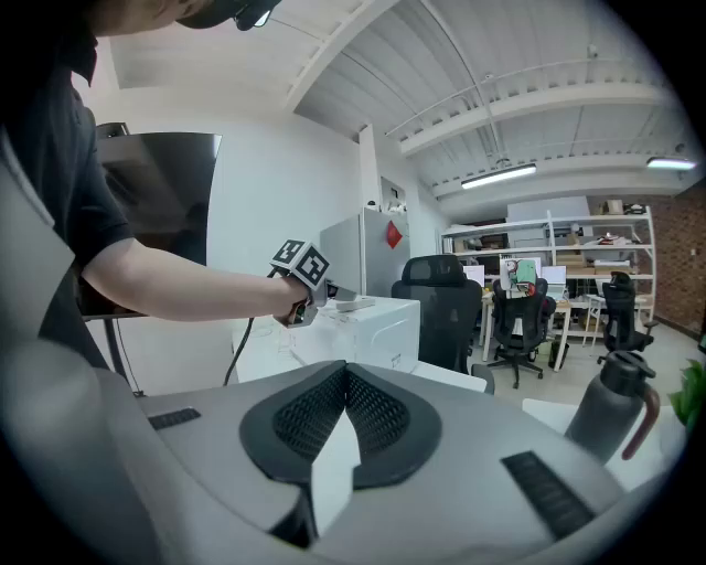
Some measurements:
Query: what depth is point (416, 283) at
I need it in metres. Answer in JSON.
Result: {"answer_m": 0.953}
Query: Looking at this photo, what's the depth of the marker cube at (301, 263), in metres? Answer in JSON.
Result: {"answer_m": 0.275}
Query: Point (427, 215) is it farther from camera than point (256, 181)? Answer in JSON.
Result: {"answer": true}
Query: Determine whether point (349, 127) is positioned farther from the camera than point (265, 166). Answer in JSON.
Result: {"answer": true}
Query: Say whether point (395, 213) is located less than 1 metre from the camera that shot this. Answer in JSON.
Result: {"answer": false}
